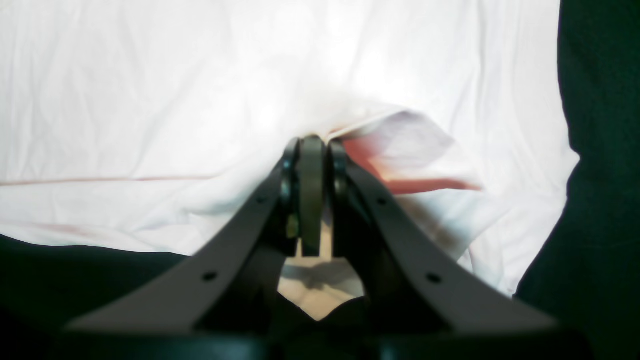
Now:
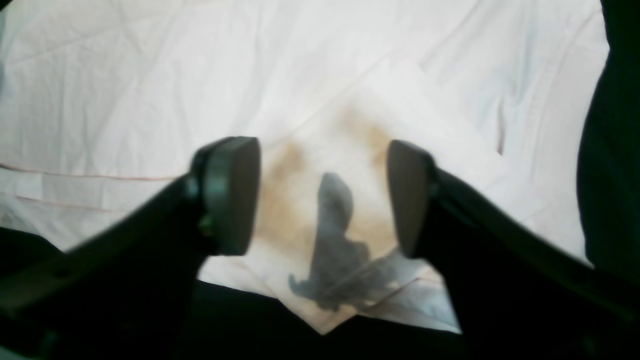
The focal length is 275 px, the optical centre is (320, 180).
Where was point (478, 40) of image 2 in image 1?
out of view
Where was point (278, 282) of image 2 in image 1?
hidden
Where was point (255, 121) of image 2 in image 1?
[215, 43]
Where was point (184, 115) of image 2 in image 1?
[135, 43]
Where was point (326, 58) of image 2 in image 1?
out of view
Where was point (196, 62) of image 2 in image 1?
out of view
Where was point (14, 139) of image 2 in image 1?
out of view
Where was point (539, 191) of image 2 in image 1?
[513, 98]
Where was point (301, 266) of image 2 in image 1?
hidden
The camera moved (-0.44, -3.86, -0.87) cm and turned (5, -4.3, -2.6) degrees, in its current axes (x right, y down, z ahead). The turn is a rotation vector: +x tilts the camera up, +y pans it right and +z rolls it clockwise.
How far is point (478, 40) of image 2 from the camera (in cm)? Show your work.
Match in image 1: out of view, so can't triangulate
Depth ≈ 17.5 cm
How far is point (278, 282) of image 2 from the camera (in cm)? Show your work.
Match in image 1: hidden, so can't triangulate
Depth ≈ 23.1 cm
